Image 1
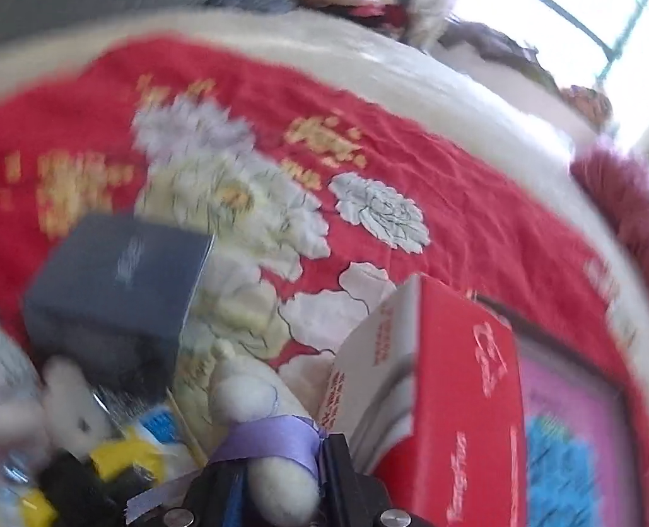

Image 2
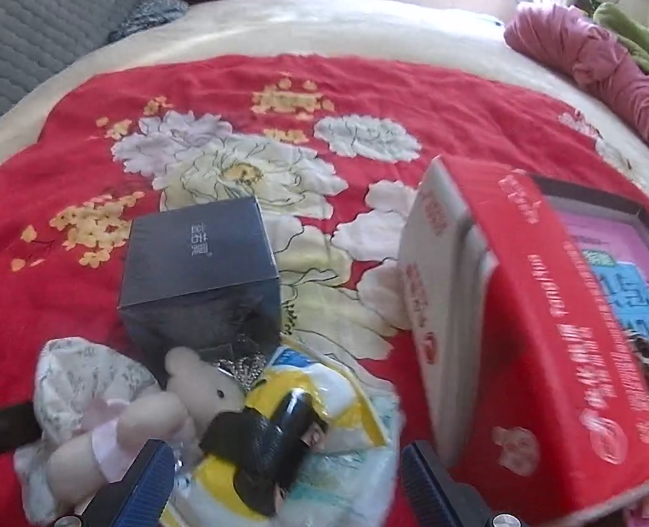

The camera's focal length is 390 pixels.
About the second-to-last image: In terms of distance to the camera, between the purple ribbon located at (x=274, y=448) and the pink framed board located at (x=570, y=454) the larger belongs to the pink framed board.
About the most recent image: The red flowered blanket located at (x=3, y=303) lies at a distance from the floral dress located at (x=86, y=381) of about 16.0 centimeters.
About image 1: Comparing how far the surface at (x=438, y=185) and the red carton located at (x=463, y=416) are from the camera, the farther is the surface at (x=438, y=185).
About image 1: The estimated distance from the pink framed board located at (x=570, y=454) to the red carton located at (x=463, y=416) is 21.2 centimeters.
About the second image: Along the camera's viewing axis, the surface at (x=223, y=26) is 90.7 centimeters out.
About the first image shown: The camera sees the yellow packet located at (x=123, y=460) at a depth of 10.9 centimeters.
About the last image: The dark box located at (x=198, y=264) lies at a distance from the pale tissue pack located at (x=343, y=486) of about 11.7 centimeters.
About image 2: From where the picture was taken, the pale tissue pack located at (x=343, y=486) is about 14.0 centimeters away.
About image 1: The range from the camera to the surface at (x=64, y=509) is 8.6 centimeters.
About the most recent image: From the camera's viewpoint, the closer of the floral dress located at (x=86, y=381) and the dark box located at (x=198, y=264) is the floral dress.
